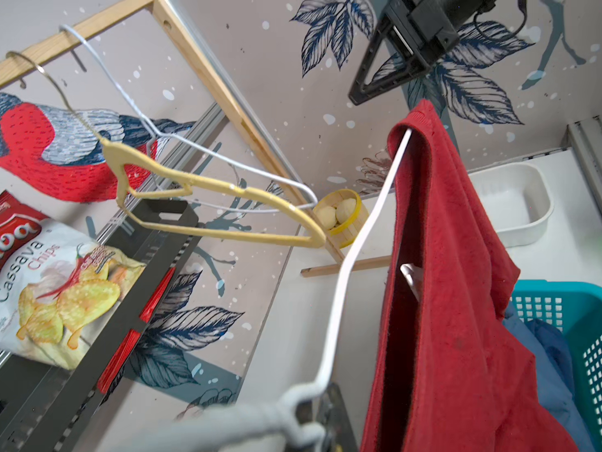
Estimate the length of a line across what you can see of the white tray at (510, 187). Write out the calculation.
Physical size ~ 16.6 cm
Opposite edges: (500, 165), (536, 239)
Size in the image = sqrt((536 - 500)**2 + (239 - 165)**2) = 82 px
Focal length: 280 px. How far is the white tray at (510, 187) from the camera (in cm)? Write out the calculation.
Distance = focal length * physical size / size in the image = 280 * 16.6 / 82 = 56.7 cm
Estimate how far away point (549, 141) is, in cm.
65.4
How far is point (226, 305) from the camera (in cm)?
73.1
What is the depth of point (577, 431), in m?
0.290
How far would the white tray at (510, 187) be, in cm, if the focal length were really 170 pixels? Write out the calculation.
Distance = focal length * physical size / size in the image = 170 * 16.6 / 82 = 34.4 cm
